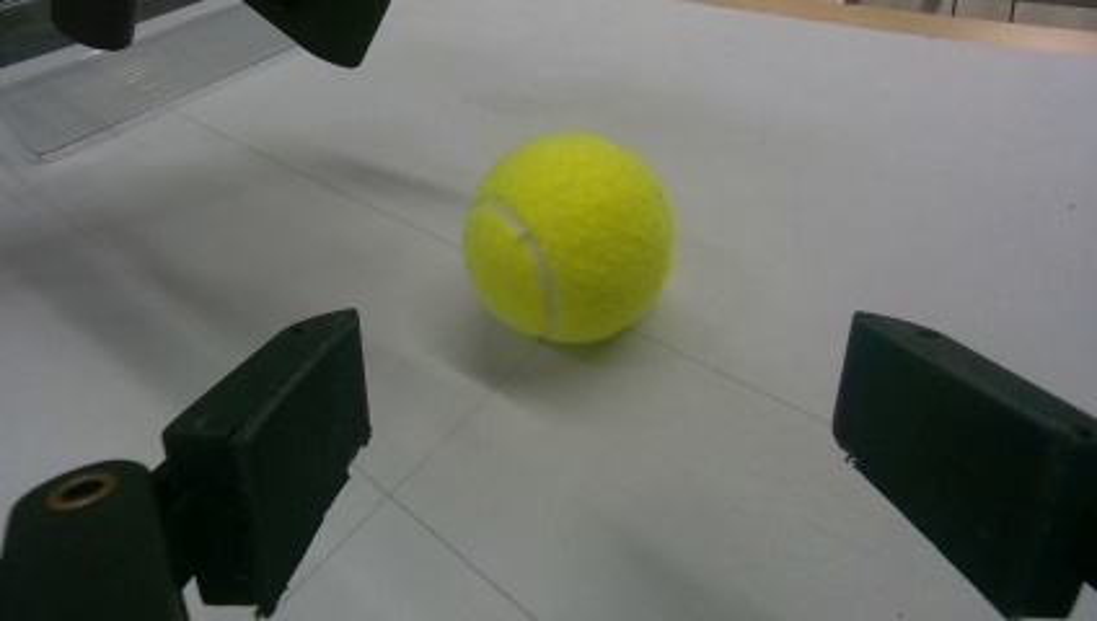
Question: How far apart are the tennis ball at <570, 236> and the white table at <839, 166> in real space, point to point? Round it.
Answer: 7 inches

Question: Between the tennis ball at <570, 236> and the white table at <839, 166>, which is further from where the shot was taken?
Answer: the white table

Question: Is the width of the tennis ball at <570, 236> above 5 inches?
Answer: no

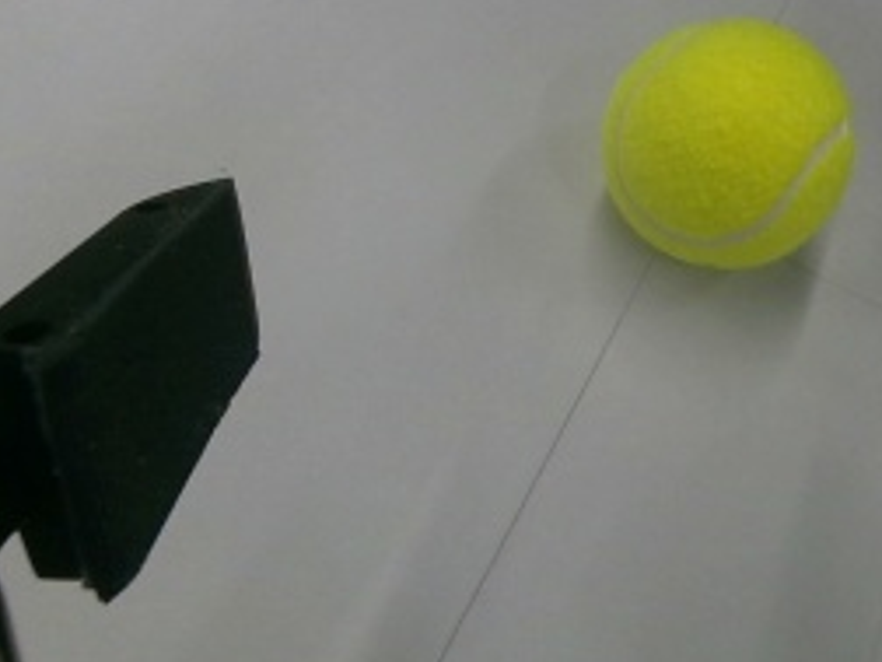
Question: Is the width of the ball at <733, 141> above 2 inches?
Answer: yes

